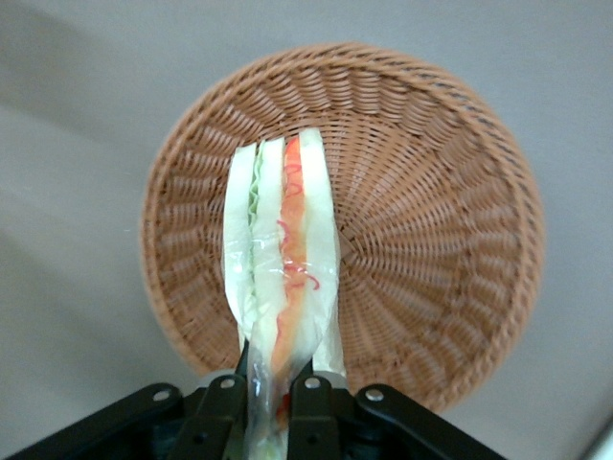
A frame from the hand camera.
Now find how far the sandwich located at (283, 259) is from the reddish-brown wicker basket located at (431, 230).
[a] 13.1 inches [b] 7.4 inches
[b] 7.4 inches
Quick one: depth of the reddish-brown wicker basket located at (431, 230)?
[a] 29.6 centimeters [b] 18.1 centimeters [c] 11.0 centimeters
[a] 29.6 centimeters
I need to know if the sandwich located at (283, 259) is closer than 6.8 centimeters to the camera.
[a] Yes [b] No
[b] No
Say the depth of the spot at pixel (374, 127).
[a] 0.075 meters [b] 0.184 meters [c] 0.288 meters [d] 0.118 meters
[c] 0.288 meters
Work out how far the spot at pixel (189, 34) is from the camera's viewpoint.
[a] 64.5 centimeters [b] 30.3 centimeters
[b] 30.3 centimeters
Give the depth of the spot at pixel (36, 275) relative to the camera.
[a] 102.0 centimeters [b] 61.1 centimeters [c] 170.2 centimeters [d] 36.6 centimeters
[d] 36.6 centimeters
